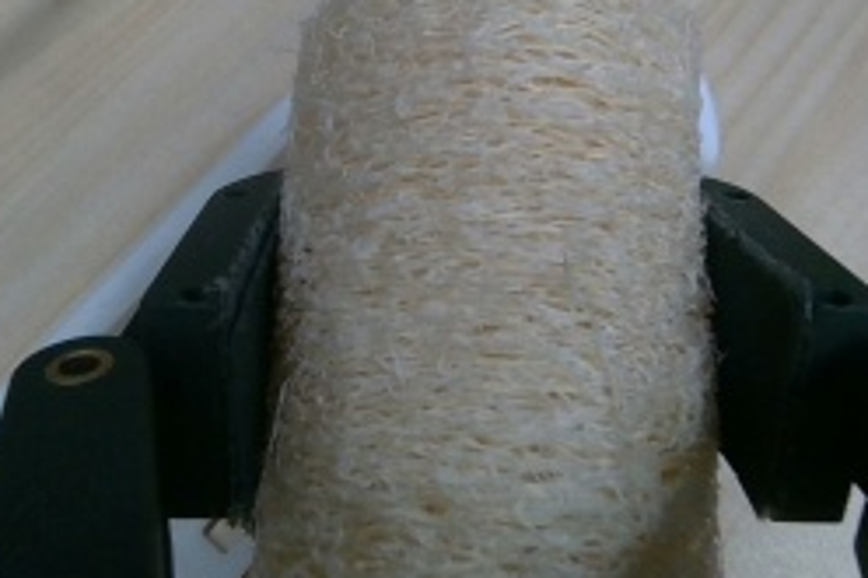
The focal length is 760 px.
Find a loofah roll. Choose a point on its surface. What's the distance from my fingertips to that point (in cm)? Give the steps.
Where the fingertips would meet: at (474, 233), depth: about 11.4 cm
Loofah roll: at (488, 471), depth: about 5.5 cm
Ahead = object depth - fingertip depth = 5.5 - 11.4 = -5.9 cm
Right of the fingertips: about -0.4 cm
Down from the fingertips: about 1.4 cm
Total distance = sqrt(ahead^2 + right^2 + down^2) = sqrt((-5.9)^2 + (-0.4)^2 + 1.4^2) = 6.1 cm
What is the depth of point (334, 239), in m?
0.065
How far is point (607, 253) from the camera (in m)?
0.061
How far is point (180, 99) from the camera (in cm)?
14.6
